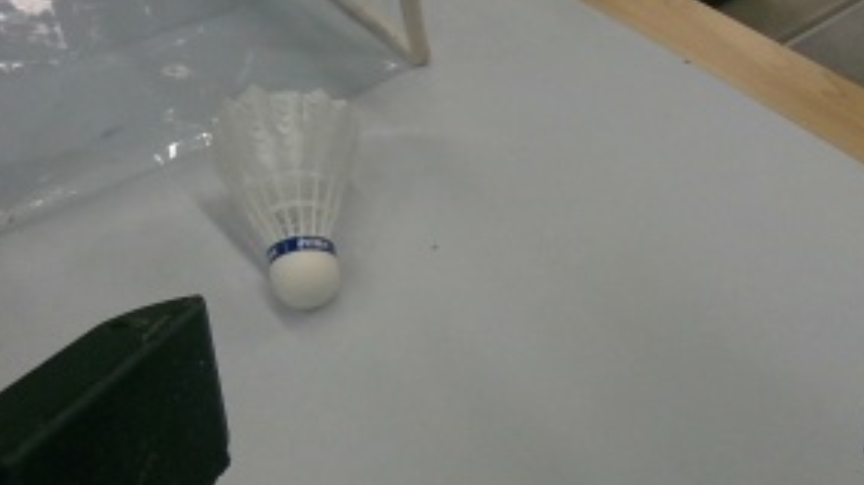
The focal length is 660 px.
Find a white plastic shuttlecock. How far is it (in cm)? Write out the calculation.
Location: (283, 140)
Endpoints: (277, 294), (287, 91)
Size in the image = sqrt((287 - 277)^2 + (294 - 91)^2) = 203 px
True size: about 7.8 cm
Depth = focal length * true size / size in the image = 660 * 7.8 / 203 = 25.4 cm
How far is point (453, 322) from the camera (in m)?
0.262
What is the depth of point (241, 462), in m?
0.223
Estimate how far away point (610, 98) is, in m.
0.355
